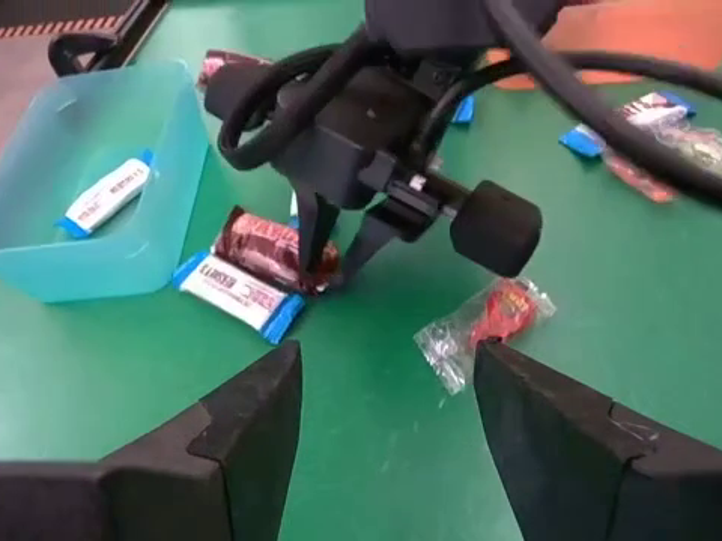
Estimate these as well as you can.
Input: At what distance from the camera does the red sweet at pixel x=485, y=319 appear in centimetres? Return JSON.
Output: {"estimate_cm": 27.4}
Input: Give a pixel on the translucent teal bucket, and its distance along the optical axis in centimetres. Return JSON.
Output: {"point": [72, 187], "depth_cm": 39.7}
